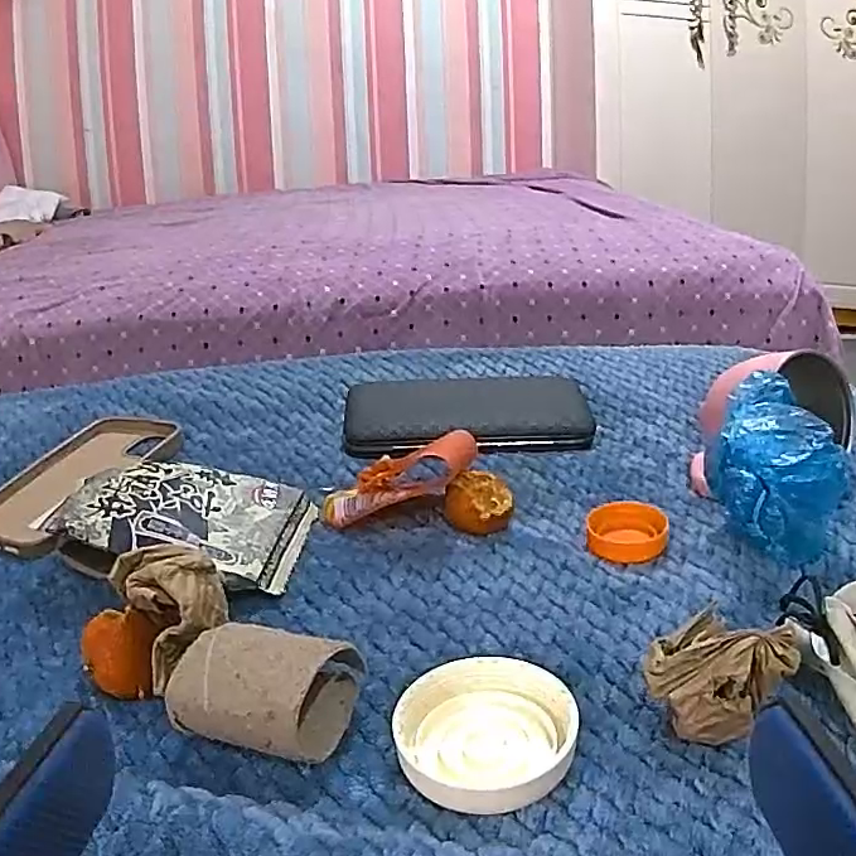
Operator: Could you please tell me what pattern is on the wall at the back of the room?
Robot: The wall has vertical stripes in pink, red, white and pale grey-blue.
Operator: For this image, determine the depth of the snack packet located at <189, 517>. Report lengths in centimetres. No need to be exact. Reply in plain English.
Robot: It's roughly 36 cm from the lens.
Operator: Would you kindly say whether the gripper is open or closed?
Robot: The gripper is open.
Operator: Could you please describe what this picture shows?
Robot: Assorted household items and scraps, including lids, a cardboard tube, crumpled bags and a phone case, are scattered on a blue textured blanket in a bedroom, with a gripper's jaws at the bottom edges.
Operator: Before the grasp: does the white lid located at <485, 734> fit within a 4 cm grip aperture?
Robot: No.
